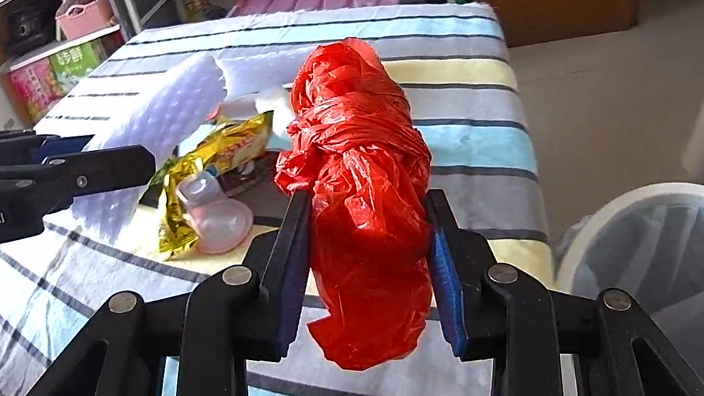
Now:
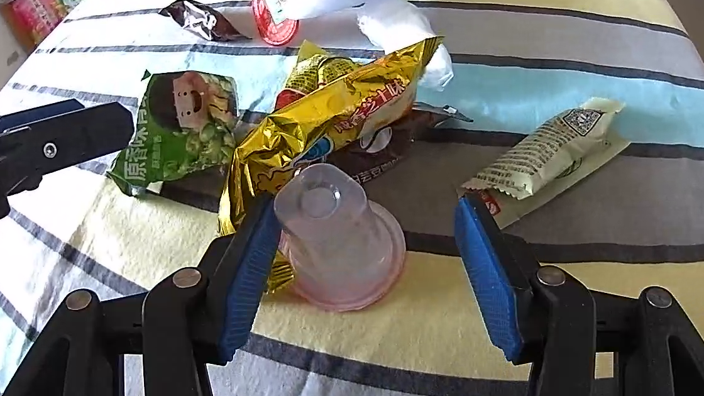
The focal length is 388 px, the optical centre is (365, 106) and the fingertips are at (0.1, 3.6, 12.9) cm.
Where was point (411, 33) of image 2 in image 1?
[278, 110]
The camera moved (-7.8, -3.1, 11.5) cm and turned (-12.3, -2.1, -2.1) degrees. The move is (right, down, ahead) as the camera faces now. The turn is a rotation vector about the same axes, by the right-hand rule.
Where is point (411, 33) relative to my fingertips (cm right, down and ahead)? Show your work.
Same point in image 1: (278, 110)
Lens distortion: small
Without the rotation = (278, 110) rotated by (12.3, 2.1, 2.1) degrees = (293, 23)
Disparity in x = 293 − 411 = -118 px
Pixels from centre = 293 − 365 = -72 px
Depth = (focal length × move right − pixels from centre × move ahead) ÷ disparity = (388 × (-7.8) − (-72) × 11.5) ÷ (-118) = (-3026.4 − (-828)) ÷ (-118) = -2198.4 ÷ (-118) = 18.6 cm
Right of the camera = (x − centre x) × depth ÷ focal length = (411 − 365) × 18.6 ÷ 388 = 2.2 cm
Down from the camera = (y − centre y) × depth ÷ focal length = (33 − 106) × 18.6 ÷ 388 = -3.5 cm
From the fingertips = (right, down, depth) − fingertips = (2.2, -3.5, 18.6) − (0.1, 3.6, 12.9) = (2.1, -7.1, 5.7) cm
Between the fingers? no
